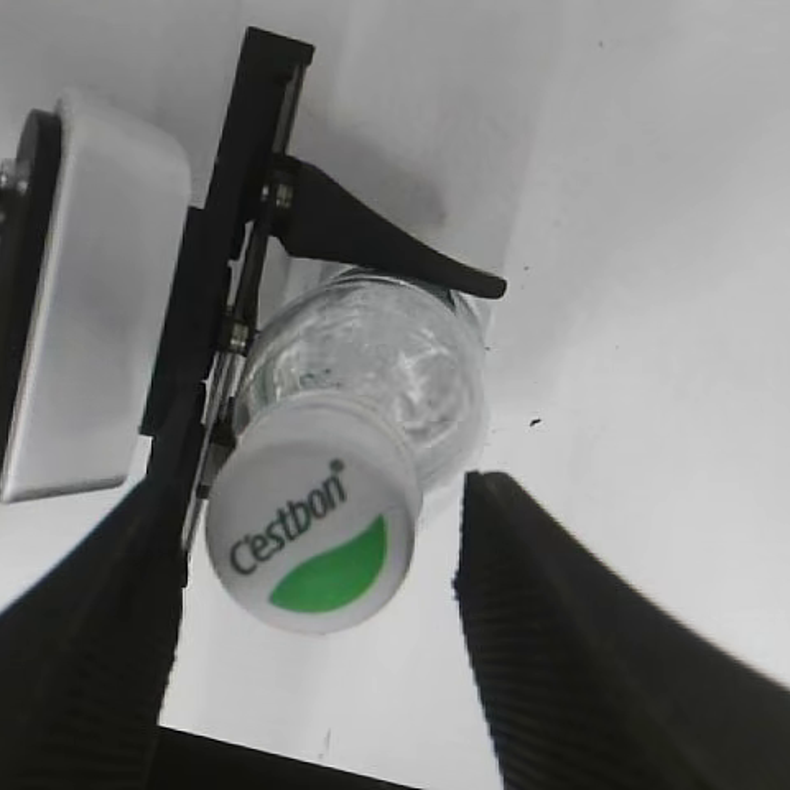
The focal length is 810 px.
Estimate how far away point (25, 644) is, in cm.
7.6
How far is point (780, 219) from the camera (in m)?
0.274
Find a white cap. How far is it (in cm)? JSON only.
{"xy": [316, 494], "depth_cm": 11.6}
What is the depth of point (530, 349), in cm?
29.9
